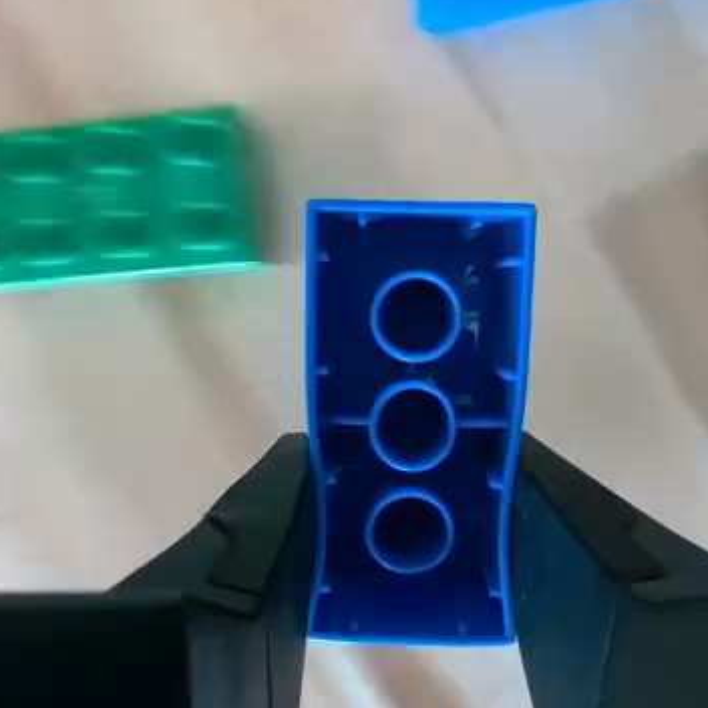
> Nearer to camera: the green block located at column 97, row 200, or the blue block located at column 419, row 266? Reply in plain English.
That's the blue block.
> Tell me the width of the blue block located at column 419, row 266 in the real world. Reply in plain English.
It measures about 29 mm.
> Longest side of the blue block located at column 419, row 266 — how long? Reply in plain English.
Probably 61 mm.
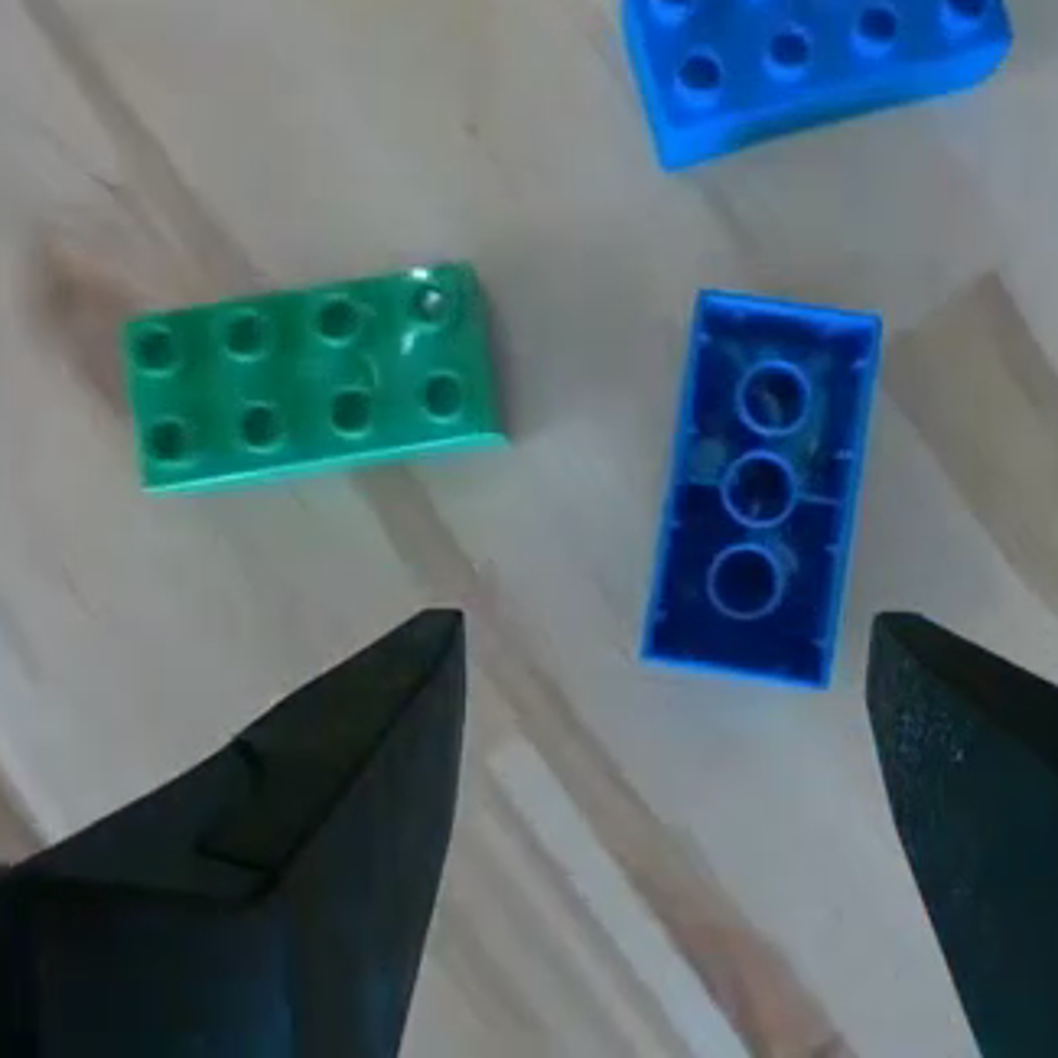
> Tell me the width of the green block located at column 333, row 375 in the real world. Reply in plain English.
It measures about 32 mm.
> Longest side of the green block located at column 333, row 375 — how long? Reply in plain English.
Probably 63 mm.
